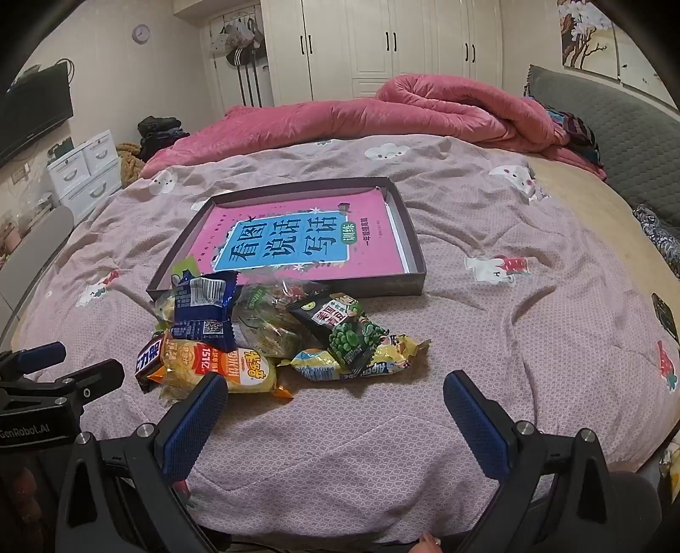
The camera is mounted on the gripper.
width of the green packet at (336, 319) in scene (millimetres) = 42
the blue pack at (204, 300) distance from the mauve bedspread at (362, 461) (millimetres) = 164
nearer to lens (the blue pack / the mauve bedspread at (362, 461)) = mauve bedspread
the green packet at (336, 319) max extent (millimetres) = 67
